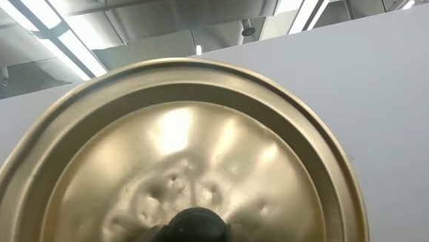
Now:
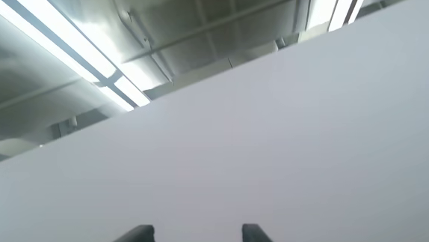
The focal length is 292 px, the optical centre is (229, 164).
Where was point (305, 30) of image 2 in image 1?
[272, 15]
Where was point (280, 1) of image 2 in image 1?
out of view
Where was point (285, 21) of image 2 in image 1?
[255, 2]
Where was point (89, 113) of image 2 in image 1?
[24, 66]
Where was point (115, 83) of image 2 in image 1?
[59, 37]
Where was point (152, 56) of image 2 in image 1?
[105, 13]
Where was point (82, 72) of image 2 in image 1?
[18, 17]
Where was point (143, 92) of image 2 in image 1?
[91, 51]
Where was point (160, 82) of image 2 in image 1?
[113, 43]
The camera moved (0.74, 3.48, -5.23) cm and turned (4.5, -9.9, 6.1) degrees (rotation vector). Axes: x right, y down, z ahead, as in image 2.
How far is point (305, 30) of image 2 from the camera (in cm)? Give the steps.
Match in image 1: (272, 15)
Lens distortion: small
With the camera's turn undone = (272, 15) rotated by (-4.5, 9.9, -6.1) degrees = (308, 32)
Parallax in x = 308 - 305 = 3 px, too small to triangulate
Depth by eye: about 256.8 cm
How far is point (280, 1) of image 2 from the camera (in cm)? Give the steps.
Match in image 1: out of view, so can't triangulate
Depth by eye: about 215.1 cm
